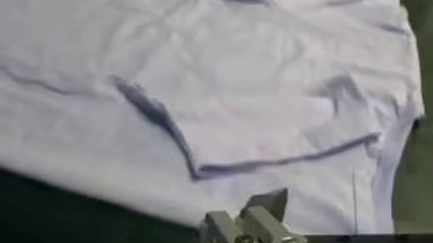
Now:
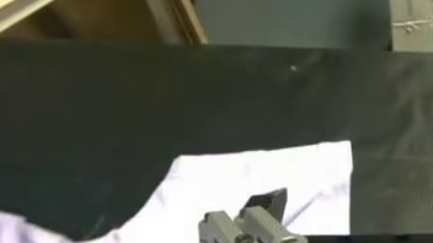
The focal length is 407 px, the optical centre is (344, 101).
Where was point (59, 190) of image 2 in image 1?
out of view
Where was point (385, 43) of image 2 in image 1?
out of view
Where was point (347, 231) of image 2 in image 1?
[398, 7]
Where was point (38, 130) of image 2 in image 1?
out of view
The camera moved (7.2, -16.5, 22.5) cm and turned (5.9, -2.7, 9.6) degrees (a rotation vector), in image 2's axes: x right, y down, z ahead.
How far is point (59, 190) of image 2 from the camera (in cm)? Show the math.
Same point in image 1: out of view, so can't triangulate
Estimated depth ≈ 34.2 cm
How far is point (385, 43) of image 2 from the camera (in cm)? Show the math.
Same point in image 1: out of view, so can't triangulate
Estimated depth ≈ 194.6 cm
